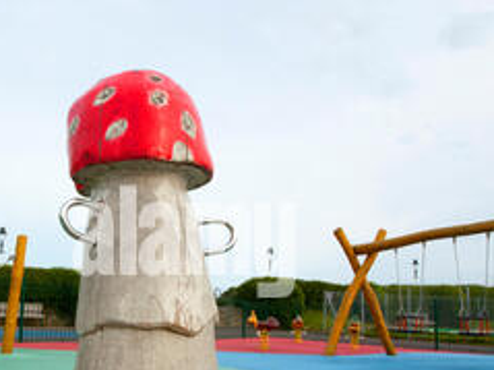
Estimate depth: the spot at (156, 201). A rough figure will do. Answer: 1.5 m, roughly.
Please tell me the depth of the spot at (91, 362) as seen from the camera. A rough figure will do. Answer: The spot at (91, 362) sits about 1.5 m away.
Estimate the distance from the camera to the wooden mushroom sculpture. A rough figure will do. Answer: Estimated at 1.4 m.
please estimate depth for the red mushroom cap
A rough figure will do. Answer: Roughly 1.5 m from the viewpoint.
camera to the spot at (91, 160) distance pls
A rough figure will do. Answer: The spot at (91, 160) sits about 1.5 m away.
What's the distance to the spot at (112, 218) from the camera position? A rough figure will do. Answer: 1.5 m from the camera.
